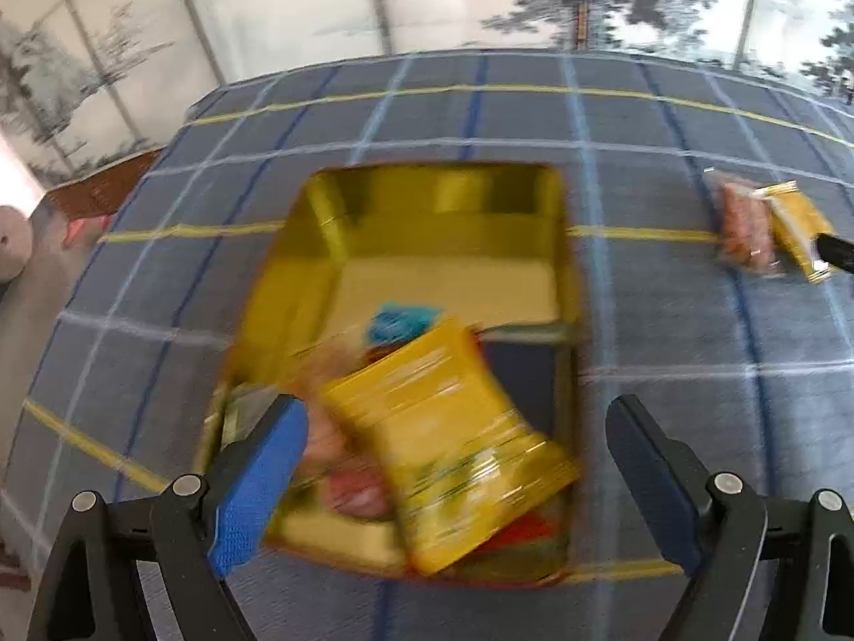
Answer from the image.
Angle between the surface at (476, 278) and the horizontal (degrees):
0
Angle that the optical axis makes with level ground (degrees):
57
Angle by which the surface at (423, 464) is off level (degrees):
9
